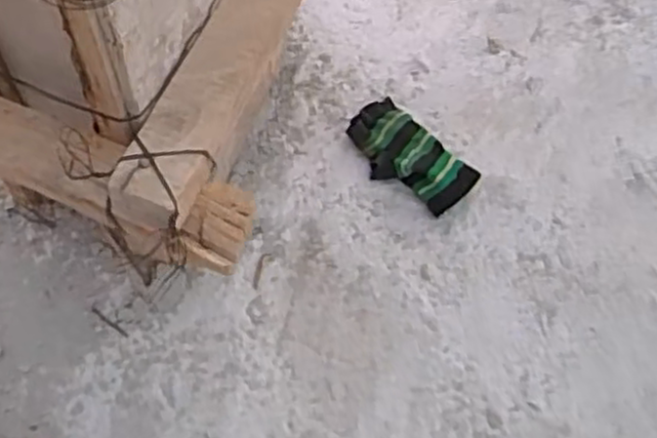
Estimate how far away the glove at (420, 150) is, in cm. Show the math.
Opposite edges: (354, 115), (458, 202)
True span ≈ 15.6 cm
Span in pixels = √((458 - 354)² + (202 - 115)²) = 136 px
Focal length ≈ 760 px
Depth = focal length · true span / span in pixels = 760 · 15.6 / 136 = 87.2 cm
